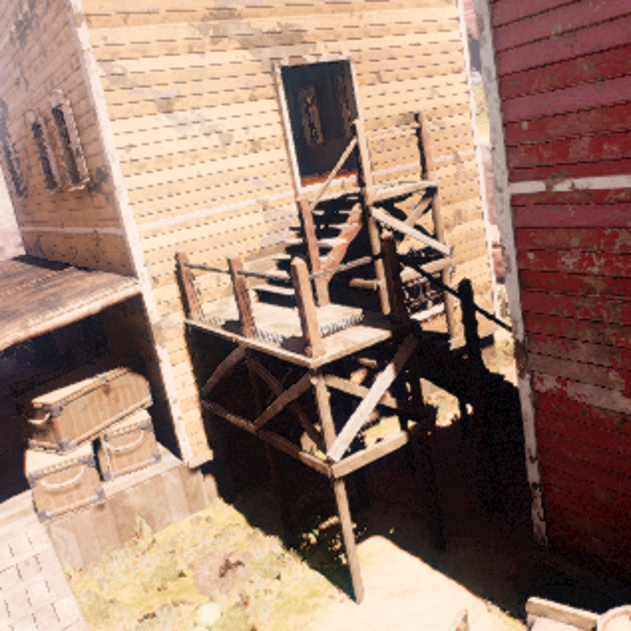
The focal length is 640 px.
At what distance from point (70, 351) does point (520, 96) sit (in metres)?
12.4

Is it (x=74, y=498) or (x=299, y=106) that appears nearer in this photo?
(x=74, y=498)

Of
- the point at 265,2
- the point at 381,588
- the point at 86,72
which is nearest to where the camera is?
the point at 381,588

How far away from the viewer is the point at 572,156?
18.0ft

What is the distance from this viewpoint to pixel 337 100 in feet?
56.8

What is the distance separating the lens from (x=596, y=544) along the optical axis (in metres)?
6.60

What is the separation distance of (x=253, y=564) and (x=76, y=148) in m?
7.33

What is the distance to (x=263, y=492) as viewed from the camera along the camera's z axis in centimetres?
1147

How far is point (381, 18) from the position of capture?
1210 centimetres

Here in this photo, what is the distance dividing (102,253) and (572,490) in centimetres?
868

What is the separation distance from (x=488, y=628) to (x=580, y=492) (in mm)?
2224

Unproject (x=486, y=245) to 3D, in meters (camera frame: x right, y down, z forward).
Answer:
(3.88, -1.61, 14.46)

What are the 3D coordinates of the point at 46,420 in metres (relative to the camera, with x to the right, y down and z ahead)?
(-4.17, 1.62, 9.88)

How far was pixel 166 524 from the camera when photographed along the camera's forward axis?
10.9 meters

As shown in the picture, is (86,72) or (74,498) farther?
(74,498)

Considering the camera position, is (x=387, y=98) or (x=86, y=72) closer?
(x=86, y=72)

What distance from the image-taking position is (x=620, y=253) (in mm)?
5418

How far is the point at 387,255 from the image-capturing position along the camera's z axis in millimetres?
7925

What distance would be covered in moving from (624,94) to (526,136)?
0.97 meters

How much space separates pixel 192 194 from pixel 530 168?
612cm

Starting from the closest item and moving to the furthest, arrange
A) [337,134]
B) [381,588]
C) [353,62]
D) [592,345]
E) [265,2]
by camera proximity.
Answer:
[592,345]
[381,588]
[265,2]
[353,62]
[337,134]

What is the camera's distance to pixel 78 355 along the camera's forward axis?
1568 cm

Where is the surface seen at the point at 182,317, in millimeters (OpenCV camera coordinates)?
(-2227, 16, 10597)
